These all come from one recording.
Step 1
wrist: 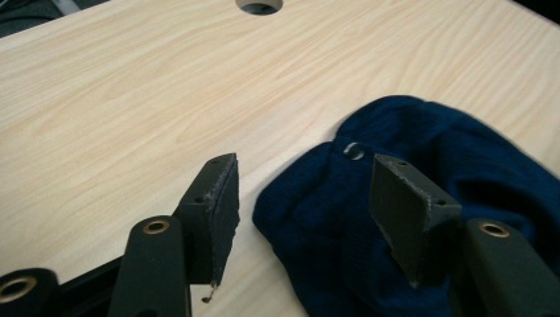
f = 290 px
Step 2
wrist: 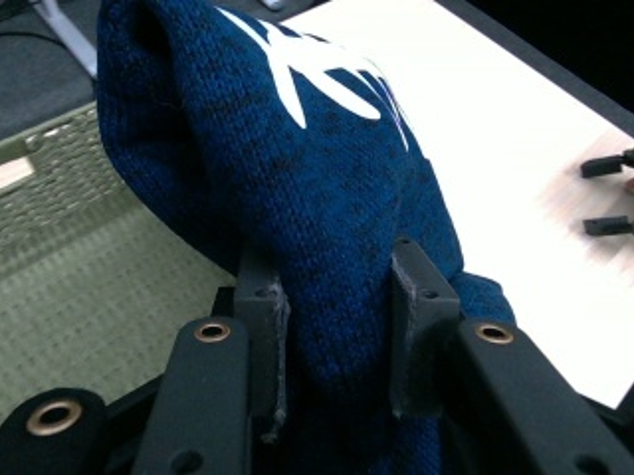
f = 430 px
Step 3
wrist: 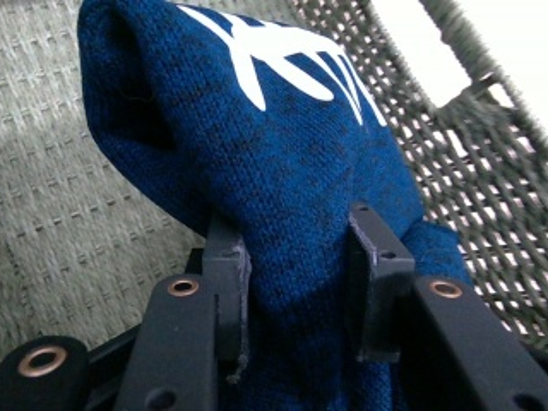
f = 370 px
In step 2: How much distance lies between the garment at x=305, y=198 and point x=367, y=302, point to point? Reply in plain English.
~2.4 cm
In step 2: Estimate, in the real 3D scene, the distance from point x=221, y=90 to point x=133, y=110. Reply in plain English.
Looks like 2.6 cm.
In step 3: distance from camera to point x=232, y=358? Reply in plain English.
Around 7.8 cm.
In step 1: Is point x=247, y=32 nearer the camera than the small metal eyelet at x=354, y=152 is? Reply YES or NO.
NO
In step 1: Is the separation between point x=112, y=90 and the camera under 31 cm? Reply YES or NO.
YES
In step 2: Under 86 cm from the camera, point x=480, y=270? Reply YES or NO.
YES
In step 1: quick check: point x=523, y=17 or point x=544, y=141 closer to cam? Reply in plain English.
Closer: point x=544, y=141
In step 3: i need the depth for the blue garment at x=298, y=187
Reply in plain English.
Close to 9.0 cm.
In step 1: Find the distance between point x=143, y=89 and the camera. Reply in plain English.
Looks like 22.9 cm.
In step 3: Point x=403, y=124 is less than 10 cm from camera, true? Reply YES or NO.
NO
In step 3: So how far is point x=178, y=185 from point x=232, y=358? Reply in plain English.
Approximately 5.1 cm.
